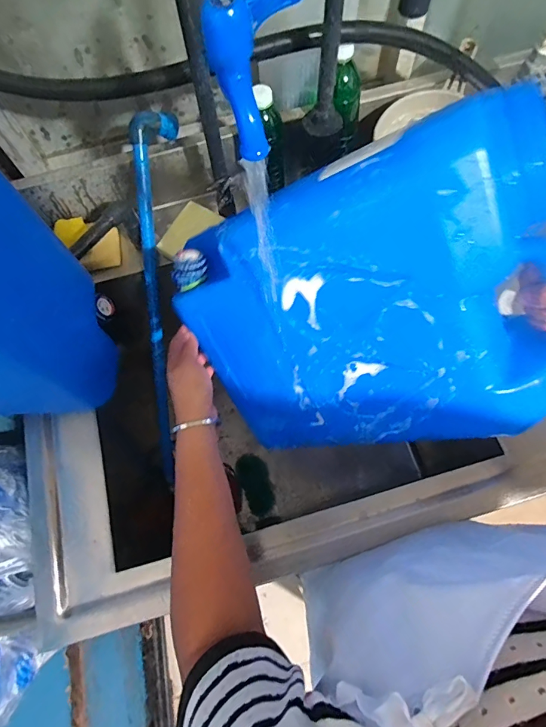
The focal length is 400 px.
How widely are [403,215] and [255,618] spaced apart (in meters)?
0.39

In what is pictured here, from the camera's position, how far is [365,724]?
7.65 inches

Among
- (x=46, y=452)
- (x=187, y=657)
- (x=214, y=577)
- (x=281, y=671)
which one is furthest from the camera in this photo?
(x=46, y=452)

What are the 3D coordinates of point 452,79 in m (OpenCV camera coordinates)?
(0.267, -0.422, 0.587)

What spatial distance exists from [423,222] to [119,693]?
1.30 meters

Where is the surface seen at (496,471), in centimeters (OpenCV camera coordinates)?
(29.9, 14.4, 52.8)

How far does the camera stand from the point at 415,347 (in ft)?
1.28

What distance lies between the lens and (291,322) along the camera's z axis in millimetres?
429

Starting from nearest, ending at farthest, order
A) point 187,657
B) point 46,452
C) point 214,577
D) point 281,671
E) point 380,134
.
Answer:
point 281,671 < point 187,657 < point 214,577 < point 46,452 < point 380,134

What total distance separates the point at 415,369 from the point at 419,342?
33 mm

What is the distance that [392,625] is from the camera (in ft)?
0.80

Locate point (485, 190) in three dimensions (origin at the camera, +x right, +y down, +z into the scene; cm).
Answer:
(16.8, -13.7, 31.2)

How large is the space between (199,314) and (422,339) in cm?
25.8

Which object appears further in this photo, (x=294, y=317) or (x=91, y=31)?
(x=91, y=31)

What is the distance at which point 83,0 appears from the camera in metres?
0.53

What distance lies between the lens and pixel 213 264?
0.49m

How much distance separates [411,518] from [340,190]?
1.298 ft

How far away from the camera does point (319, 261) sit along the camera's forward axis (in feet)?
1.25

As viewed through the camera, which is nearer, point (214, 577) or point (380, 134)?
point (214, 577)

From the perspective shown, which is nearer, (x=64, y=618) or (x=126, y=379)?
(x=64, y=618)

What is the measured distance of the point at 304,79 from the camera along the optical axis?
58.3cm

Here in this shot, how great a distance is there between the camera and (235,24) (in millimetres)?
232

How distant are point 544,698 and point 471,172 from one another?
328mm
